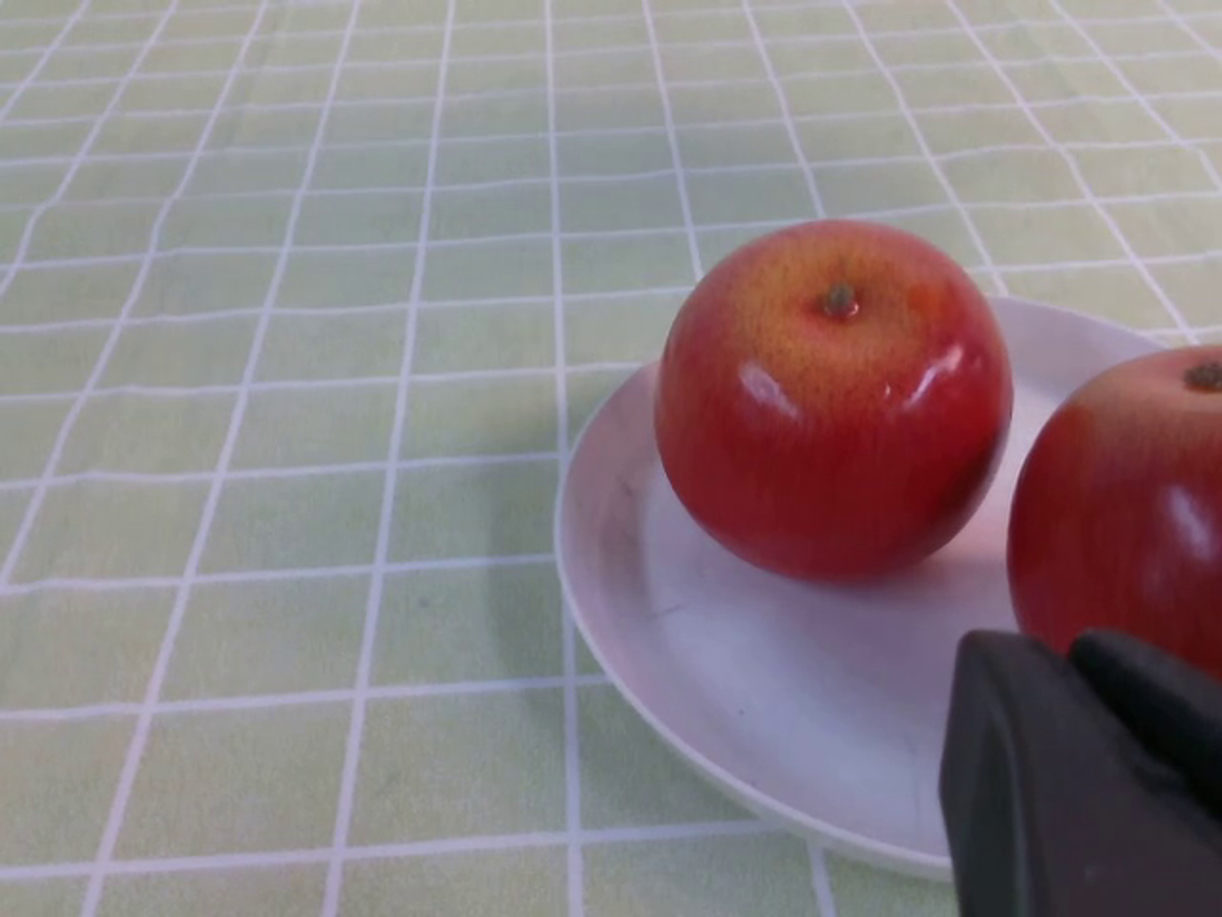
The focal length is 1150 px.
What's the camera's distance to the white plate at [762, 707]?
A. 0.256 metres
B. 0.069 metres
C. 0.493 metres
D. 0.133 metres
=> A.
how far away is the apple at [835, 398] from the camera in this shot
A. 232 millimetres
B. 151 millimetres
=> A.
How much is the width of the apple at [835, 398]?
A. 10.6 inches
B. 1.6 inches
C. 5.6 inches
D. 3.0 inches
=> D.
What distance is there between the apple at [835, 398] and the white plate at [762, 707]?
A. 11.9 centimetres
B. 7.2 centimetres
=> B.
